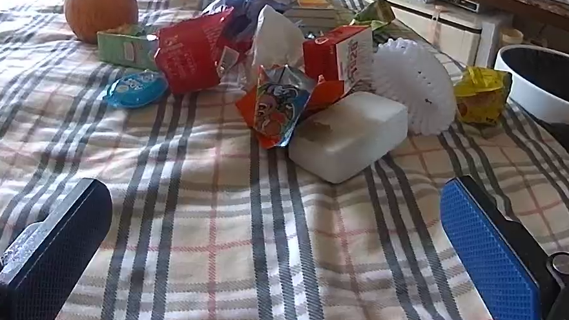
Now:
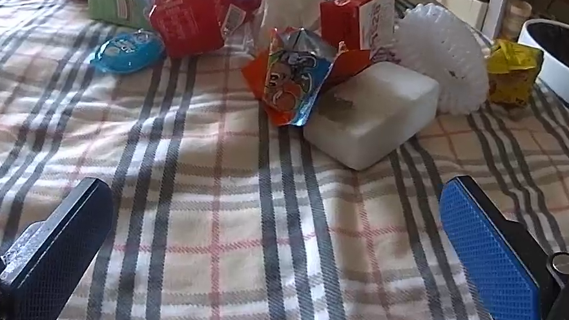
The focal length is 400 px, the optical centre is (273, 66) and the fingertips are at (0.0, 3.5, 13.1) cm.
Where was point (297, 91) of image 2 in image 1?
[282, 118]
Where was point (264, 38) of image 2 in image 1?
[254, 75]
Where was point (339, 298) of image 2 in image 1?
[315, 283]
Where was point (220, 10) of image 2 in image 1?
[216, 51]
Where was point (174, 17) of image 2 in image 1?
[175, 58]
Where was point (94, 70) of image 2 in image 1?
[106, 105]
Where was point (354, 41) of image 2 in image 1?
[333, 74]
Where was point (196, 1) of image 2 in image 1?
[194, 44]
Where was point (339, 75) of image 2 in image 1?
[318, 104]
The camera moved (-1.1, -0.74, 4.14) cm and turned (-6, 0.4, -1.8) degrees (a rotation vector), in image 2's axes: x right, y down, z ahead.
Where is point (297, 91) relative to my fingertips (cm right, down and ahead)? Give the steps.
Match in image 1: (282, 118)
Lens distortion: small
Without the rotation = (282, 118) rotated by (6, -0.4, 1.8) degrees = (278, 76)
Shift in x = 278 - 297 = -19 px
Pixels from centre = 278 - 273 = 5 px
Depth = (focal length * move right - pixels from centre * move ahead) / shift = (400 * (-1.1) - 5 * 4.14) / (-19) = (-440 - 20.7) / (-19) = -460.7 / (-19) = 24.2 cm
Right of the camera = (x - centre x) * depth / focal length = (297 - 273) * 24.2 / 400 = 1.5 cm
Down from the camera = (y - centre y) * depth / focal length = (91 - 66) * 24.2 / 400 = 1.5 cm
From the fingertips = (right, down, depth) - fingertips = (1.5, 1.5, 24.2) - (0.0, 3.5, 13.1) = (1.5, -2.0, 11.1) cm
If I closed now, would that point be between the fingertips? no
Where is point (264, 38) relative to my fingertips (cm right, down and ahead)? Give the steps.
Match in image 1: (254, 75)
Lens distortion: too large to triangulate
Estimated depth ≈ 29.9 cm
Right of the camera = (x - centre x) * depth / focal length = (264 - 273) * 29.9 / 400 = -0.7 cm
Down from the camera = (y - centre y) * depth / focal length = (38 - 66) * 29.9 / 400 = -2.1 cm
From the fingertips = (right, down, depth) - fingertips = (-0.7, -2.1, 29.9) - (0.0, 3.5, 13.1) = (-0.7, -5.6, 16.8) cm
If I closed now, would that point be between the fingertips? no
